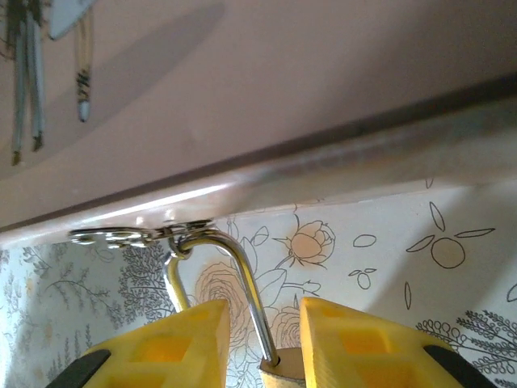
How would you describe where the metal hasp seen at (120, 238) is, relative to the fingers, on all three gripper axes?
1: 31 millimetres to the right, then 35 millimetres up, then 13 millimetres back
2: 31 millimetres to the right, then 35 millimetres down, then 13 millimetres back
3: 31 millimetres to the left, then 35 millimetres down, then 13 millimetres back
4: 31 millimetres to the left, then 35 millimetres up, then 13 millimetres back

4

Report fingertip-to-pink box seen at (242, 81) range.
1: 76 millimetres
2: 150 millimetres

1

